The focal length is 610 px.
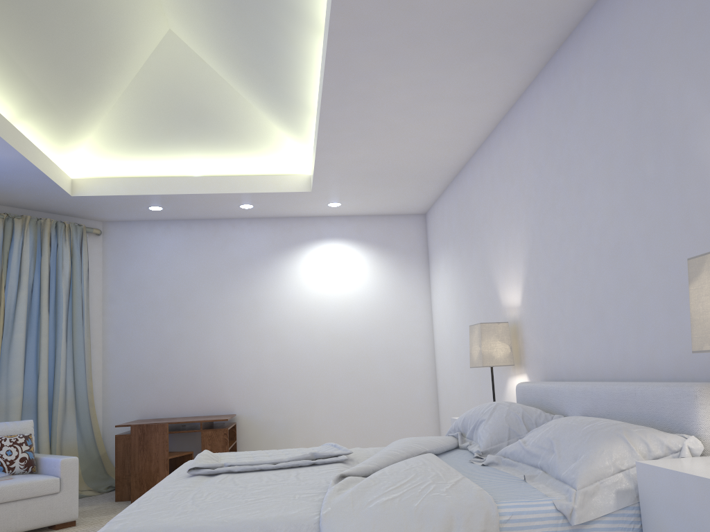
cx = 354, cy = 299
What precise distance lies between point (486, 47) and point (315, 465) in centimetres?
219

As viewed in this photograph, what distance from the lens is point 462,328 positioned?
5.07 metres

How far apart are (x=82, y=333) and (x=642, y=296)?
472cm

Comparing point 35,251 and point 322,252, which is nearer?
point 35,251

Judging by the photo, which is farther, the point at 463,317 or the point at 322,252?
the point at 322,252

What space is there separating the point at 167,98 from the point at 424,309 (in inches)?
120

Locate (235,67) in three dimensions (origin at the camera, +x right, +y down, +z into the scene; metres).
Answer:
(-0.85, -1.66, 4.39)

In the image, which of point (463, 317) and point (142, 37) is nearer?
point (142, 37)

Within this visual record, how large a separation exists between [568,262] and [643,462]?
1.50m

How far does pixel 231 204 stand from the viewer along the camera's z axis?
5.56m

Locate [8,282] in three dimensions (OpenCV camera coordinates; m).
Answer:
(-2.91, -0.13, 5.15)

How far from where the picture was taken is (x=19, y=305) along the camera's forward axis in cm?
514

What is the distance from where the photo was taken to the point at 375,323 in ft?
19.9

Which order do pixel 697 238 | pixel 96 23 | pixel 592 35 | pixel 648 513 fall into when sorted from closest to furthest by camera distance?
pixel 648 513 → pixel 697 238 → pixel 592 35 → pixel 96 23

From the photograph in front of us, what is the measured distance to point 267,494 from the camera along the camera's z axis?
2.03m

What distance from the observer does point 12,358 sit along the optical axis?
5.06m

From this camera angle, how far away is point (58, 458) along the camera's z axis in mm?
4096

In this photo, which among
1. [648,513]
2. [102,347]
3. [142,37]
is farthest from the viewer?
[102,347]

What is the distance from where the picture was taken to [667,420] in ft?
6.77

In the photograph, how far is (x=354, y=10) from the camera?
107 inches

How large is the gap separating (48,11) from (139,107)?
1.28 metres

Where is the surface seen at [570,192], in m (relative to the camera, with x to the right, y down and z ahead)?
(1.08, -0.53, 3.07)

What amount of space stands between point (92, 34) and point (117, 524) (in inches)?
131
